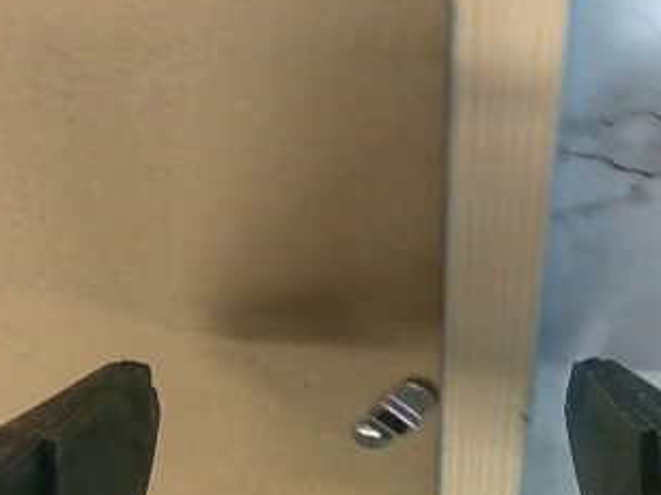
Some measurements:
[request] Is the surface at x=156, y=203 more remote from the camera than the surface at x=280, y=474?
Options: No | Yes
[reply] No
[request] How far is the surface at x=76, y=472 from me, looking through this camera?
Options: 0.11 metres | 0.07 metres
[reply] 0.11 metres
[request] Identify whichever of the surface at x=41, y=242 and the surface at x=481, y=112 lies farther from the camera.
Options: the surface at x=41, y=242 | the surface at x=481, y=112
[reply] the surface at x=41, y=242
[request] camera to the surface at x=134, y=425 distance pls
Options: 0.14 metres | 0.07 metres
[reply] 0.14 metres
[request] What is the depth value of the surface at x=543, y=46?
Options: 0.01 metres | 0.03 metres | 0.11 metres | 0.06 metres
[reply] 0.11 metres
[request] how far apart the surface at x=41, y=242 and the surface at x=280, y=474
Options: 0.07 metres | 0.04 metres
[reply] 0.07 metres
